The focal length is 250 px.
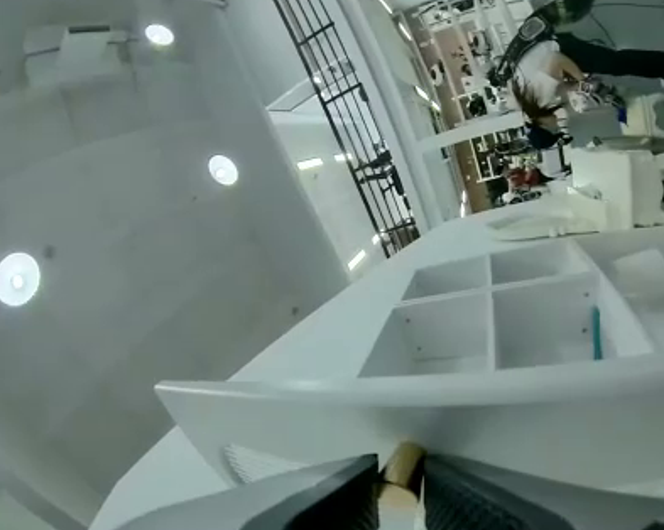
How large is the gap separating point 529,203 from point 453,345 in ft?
7.533

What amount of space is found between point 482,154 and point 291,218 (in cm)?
489.6

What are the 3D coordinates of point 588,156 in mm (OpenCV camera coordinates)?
(1661, -894, 1201)

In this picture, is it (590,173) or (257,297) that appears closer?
(590,173)

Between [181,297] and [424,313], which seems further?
[181,297]

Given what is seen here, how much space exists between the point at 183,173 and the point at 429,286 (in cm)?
525.7

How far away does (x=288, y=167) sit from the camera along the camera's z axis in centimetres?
619.9

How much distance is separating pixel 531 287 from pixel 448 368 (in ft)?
1.264

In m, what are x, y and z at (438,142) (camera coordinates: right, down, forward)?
(1.963, -2.534, 4.738)

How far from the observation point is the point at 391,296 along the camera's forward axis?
1.560 m

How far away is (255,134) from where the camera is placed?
5753 mm

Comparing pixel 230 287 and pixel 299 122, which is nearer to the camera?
pixel 230 287

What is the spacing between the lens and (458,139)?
4498 millimetres

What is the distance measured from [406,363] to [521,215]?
1.917m

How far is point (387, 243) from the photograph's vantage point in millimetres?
6745

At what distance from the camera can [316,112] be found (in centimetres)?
612.7

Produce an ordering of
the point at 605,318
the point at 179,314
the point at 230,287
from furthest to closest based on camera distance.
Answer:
1. the point at 230,287
2. the point at 179,314
3. the point at 605,318

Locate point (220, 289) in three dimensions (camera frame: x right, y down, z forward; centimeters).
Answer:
(-213.9, 40.4, 492.8)

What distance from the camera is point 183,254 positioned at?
15.002ft

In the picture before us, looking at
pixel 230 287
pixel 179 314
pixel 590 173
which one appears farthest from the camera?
pixel 230 287

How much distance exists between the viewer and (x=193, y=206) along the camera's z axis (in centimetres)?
483.5

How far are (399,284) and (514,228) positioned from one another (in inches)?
38.16

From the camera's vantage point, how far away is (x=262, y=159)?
5825 millimetres
